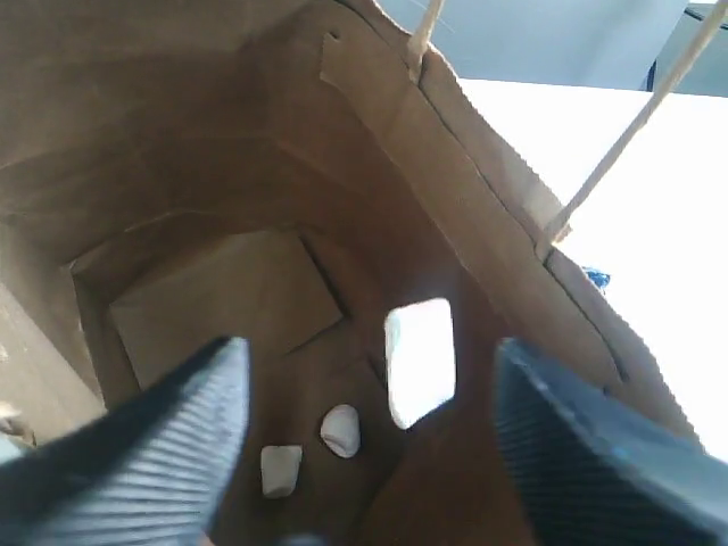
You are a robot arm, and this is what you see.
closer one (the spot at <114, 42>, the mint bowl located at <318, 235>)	Not found
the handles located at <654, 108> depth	11.8 cm
